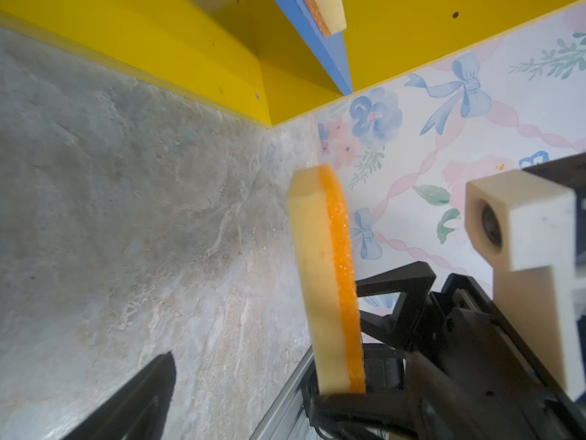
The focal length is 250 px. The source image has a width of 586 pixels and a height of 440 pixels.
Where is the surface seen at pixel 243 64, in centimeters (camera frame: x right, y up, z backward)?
(-7.1, 20.5, -35.1)

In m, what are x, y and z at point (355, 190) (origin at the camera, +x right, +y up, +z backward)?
(0.182, 0.079, -0.732)

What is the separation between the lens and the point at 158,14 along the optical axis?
23.0 cm

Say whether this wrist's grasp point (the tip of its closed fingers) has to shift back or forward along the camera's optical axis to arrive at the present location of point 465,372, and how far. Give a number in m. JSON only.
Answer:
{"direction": "forward", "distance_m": 0.034}

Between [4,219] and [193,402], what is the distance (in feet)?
0.598

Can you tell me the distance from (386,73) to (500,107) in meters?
0.437

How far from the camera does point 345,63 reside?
0.330 meters

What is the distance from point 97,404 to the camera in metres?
0.150

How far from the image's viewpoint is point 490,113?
1.927 feet

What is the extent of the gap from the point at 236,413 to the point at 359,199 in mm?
592

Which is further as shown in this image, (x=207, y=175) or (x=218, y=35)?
(x=218, y=35)

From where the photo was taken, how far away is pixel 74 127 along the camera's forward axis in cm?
16.5

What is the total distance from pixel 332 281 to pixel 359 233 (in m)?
0.664

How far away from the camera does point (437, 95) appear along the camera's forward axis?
632 mm

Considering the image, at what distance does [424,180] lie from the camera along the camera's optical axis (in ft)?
2.137

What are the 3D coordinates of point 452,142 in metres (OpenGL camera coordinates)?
(0.396, 0.178, -0.621)

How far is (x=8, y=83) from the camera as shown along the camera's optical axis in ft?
0.458

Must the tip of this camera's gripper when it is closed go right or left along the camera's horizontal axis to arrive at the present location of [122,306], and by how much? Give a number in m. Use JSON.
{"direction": "left", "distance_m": 0.119}

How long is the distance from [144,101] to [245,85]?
16.6 centimetres

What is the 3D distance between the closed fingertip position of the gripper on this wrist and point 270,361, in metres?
0.258

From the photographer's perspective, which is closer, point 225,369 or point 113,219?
point 113,219

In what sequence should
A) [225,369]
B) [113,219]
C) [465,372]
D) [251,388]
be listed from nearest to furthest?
[465,372]
[113,219]
[225,369]
[251,388]

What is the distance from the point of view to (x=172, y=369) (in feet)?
0.297

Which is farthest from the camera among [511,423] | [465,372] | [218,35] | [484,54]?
[484,54]

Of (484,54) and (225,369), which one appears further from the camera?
(484,54)

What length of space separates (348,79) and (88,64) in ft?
0.900

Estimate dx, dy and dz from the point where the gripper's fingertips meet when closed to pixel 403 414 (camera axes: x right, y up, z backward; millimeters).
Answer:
(47, -21, -6)
